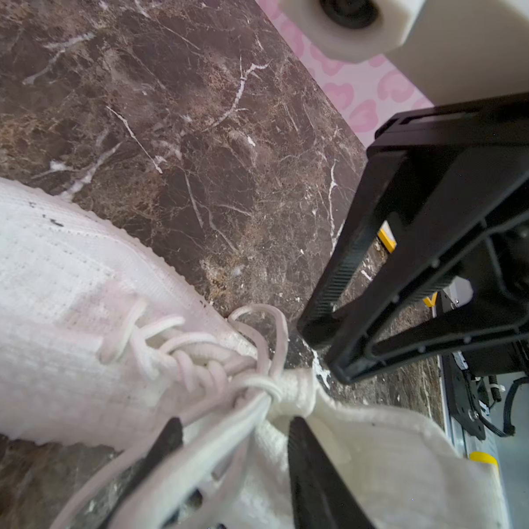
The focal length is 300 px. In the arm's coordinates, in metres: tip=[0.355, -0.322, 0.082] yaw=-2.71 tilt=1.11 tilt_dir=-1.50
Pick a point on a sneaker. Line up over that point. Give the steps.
Sneaker: pixel (30, 313)
Where the gripper would land: (228, 436)
Gap right in the picture: about -0.062 m
Gap up in the picture: about 0.038 m
Picture right, in the arm's axes = (cos(yaw), sin(yaw)) = (cos(-2.71), sin(-2.71)) = (-0.908, -0.418)
Picture up, in the arm's axes = (-sin(yaw), cos(yaw)) = (0.418, -0.908)
Move = gap right * picture right + gap up * picture up = -0.062 * (-0.908, -0.418) + 0.038 * (0.418, -0.908) = (0.072, -0.009) m
Goal = tip + move = (0.355, -0.322) + (0.072, -0.009) = (0.427, -0.331) m
Distance to move = sqrt(0.072^2 + (-0.009)^2) = 0.073 m
Lined up before the move (within 0.02 m)? 0.073 >= 0.02, so no
